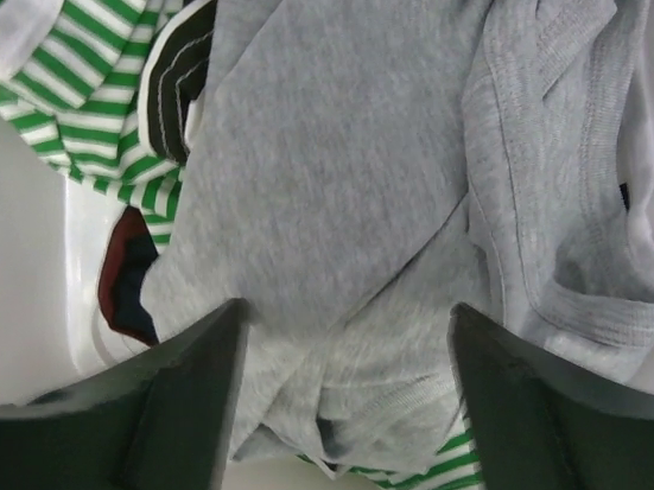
farther from lens, the spot at (20,355) or the spot at (165,451) - the spot at (20,355)
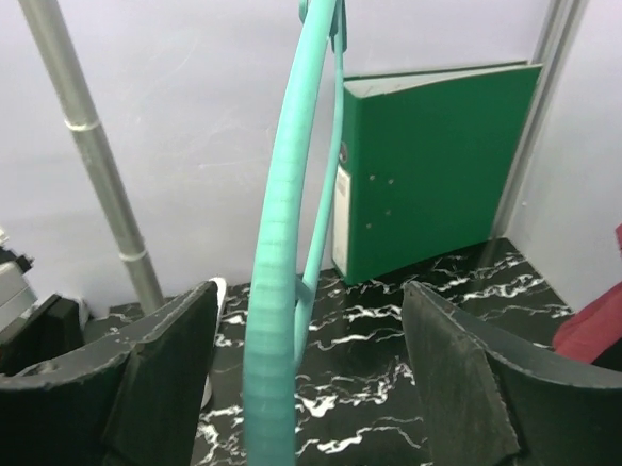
farther from lens, the spot at (489,258) or the spot at (489,66) - the spot at (489,258)
